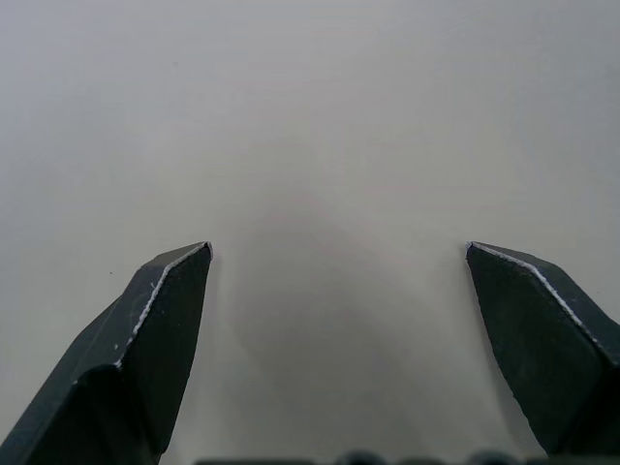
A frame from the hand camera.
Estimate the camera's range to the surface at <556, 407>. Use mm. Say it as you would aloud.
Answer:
sixty-five millimetres
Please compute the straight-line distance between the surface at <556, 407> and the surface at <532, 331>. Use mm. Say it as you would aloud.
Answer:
thirteen millimetres
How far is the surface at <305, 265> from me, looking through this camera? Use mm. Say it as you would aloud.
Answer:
one hundred eleven millimetres
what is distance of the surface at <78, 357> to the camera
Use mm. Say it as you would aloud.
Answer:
fifty-eight millimetres
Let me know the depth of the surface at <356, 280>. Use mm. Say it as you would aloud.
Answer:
one hundred seven millimetres
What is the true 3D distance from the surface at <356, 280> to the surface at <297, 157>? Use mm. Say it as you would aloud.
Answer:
fifty-one millimetres
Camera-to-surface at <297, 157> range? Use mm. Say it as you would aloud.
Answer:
one hundred thirty-four millimetres
